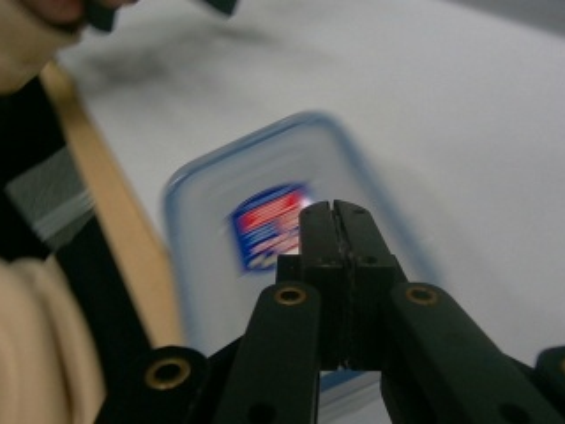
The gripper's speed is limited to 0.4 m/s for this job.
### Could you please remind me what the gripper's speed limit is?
0.4 m/s

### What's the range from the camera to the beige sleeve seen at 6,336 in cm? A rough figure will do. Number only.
29

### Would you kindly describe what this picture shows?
A dark gripper reaches over a clear plastic container with a label, on a white table with someone in light-coloured clothing at the left.

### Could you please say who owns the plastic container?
I can't tell from the photo.

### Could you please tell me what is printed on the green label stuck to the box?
The label is blue and red, not green.

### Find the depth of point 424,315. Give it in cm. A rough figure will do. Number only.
7

